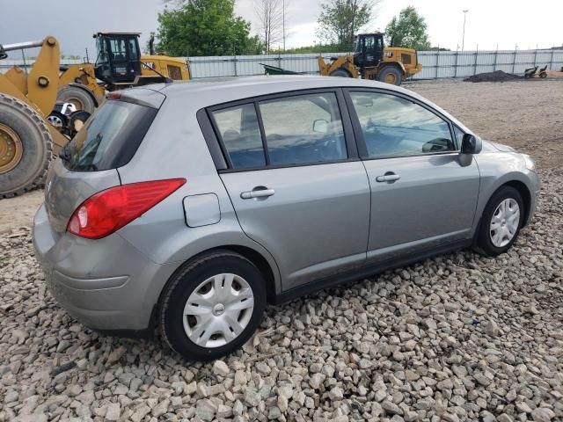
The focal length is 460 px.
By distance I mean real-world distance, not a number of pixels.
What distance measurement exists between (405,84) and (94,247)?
33.6m

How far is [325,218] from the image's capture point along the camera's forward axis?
9.86 ft

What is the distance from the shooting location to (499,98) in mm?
20672

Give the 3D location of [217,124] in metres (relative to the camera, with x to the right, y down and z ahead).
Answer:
(-0.38, -0.51, 2.73)

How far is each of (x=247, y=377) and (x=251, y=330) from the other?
301 mm

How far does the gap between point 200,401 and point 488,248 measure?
2860mm

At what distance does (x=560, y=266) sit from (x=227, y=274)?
3.04m

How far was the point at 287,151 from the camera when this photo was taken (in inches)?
117

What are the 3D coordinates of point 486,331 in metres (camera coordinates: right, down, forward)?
(1.38, 0.81, 3.10)

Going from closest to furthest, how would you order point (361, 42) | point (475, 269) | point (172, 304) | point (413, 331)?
point (172, 304)
point (413, 331)
point (475, 269)
point (361, 42)

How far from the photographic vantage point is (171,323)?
2584 mm

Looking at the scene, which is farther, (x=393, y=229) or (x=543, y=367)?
(x=393, y=229)

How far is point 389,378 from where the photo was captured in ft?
8.79

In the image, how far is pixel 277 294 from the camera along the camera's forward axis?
3012 millimetres

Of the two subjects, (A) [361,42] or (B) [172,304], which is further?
(A) [361,42]

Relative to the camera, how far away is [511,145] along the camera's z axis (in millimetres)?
9734

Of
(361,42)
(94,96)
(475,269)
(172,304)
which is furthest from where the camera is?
(361,42)

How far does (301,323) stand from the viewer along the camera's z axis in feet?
10.5

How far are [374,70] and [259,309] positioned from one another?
25913 mm

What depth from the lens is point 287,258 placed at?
2.92 m

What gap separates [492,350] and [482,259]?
1.41 metres

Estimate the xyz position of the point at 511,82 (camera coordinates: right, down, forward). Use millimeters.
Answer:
(16714, -9364, 33406)

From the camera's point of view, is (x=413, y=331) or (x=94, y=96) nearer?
(x=413, y=331)
